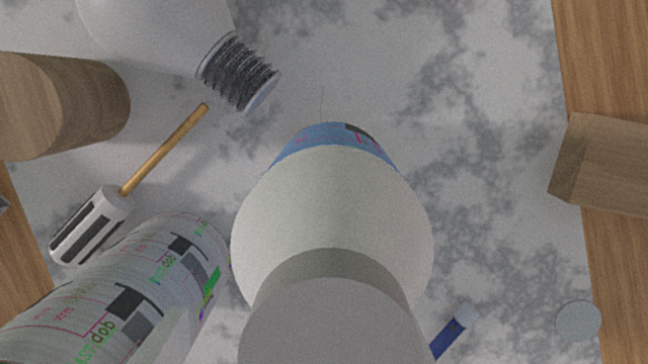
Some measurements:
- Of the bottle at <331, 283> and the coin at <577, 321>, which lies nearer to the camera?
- the bottle
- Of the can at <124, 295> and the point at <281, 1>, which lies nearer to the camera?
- the can at <124, 295>
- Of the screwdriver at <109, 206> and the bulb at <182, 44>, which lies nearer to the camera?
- the bulb
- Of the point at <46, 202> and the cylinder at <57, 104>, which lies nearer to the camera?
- the cylinder at <57, 104>
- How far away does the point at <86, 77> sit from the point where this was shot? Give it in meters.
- around 0.188 meters
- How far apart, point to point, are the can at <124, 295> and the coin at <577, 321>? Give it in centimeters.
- around 22.2 centimeters
